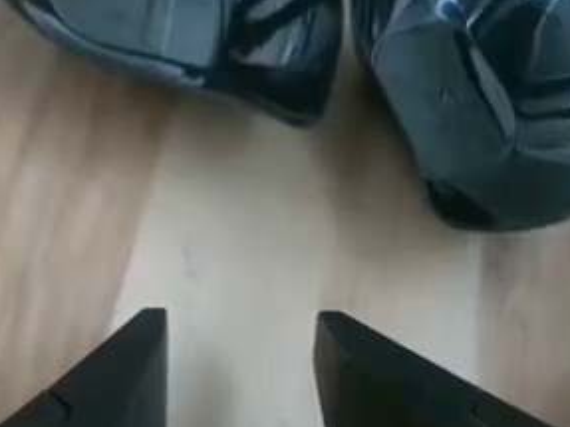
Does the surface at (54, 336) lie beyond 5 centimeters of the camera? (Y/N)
Y.

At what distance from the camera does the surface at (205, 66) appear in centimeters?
About 13.1 centimeters.

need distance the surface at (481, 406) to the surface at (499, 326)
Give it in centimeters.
About 9.7 centimeters.

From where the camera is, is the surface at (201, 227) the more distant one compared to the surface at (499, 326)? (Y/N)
N.

